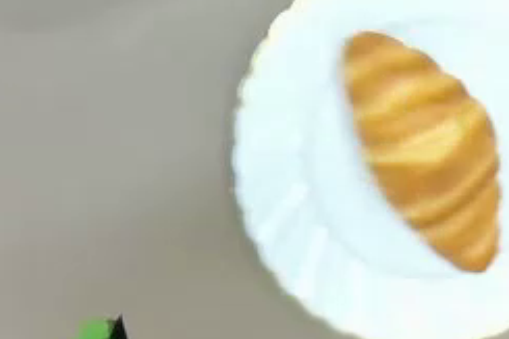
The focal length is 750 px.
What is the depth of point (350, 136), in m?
0.409
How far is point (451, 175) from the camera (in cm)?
38.1
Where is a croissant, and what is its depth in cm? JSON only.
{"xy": [426, 134], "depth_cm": 38.0}
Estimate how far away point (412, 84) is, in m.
0.390
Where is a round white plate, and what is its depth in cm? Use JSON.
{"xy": [468, 7], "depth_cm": 40.5}
